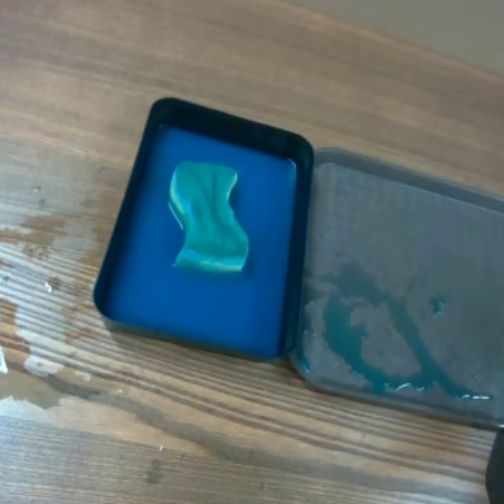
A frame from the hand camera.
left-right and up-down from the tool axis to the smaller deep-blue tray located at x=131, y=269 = 103 millimetres to the left, then 133 millimetres down
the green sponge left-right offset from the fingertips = 28 millimetres to the left
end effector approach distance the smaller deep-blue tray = 369 millimetres
